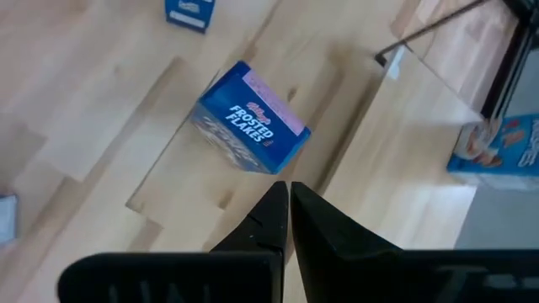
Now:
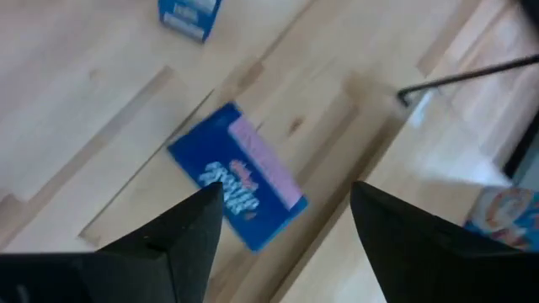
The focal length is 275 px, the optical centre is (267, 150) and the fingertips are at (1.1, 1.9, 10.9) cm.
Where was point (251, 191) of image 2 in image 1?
[266, 126]
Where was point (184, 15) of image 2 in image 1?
[188, 9]
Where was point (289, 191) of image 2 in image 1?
[295, 123]
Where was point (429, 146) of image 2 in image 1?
[408, 94]
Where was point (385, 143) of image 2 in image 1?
[370, 96]
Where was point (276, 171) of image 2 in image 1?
[283, 109]
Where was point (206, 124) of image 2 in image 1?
[223, 80]
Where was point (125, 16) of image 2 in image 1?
[137, 18]
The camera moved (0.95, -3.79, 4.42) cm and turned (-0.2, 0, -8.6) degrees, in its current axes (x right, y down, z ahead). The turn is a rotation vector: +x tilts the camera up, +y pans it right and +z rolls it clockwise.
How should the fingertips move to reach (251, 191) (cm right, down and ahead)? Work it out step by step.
In image 1: (266, 126)
Lens distortion: small
Corrected for the turn = (266, 126) rotated by (0.2, 0, 8.6) degrees = (270, 125)
Shift in y = 125 - 191 = -66 px
Pixels from centre = 125 - 150 = -25 px
Depth = (focal length * move down - pixels from centre * move ahead) / shift = (275 * (-3.79) - (-25) * 4.42) / (-66) = (-1042.25 - (-110.5)) / (-66) = -931.75 / (-66) = 14.1 cm
Right of the camera = (x - centre x) * depth / focal length = (251 - 267) * 14.1 / 275 = -0.8 cm
Down from the camera = (y - centre y) * depth / focal length = (191 - 150) * 14.1 / 275 = 2.1 cm
Offset = (right, down, depth) - fingertips = (-0.8, 2.1, 14.1) - (1.1, 1.9, 10.9) = (-1.9, 0.2, 3.2) cm
Between the fingers? no
